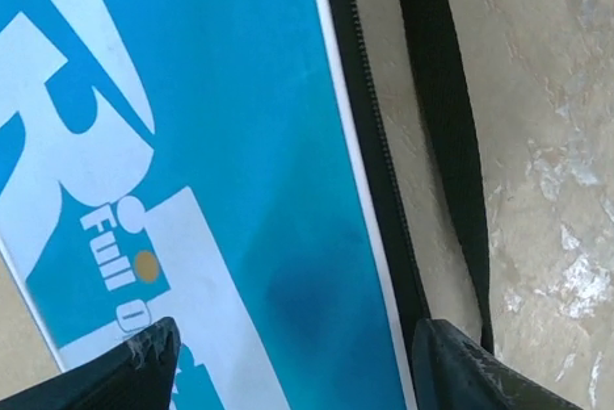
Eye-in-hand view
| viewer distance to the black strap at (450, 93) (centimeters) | 22.3 |
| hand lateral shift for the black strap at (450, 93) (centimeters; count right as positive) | +5.3 |
